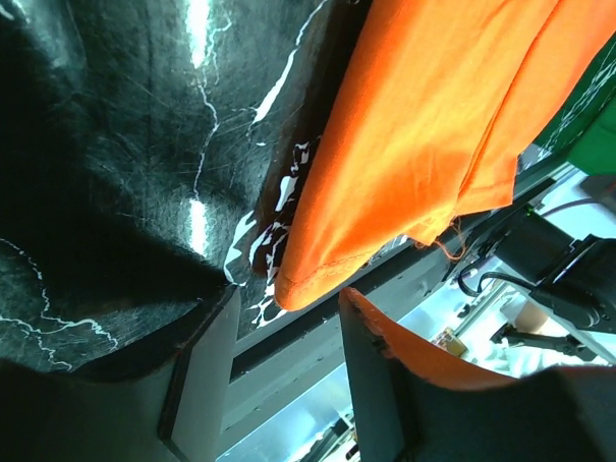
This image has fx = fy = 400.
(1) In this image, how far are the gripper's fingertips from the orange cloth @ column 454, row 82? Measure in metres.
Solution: Around 0.099 m.
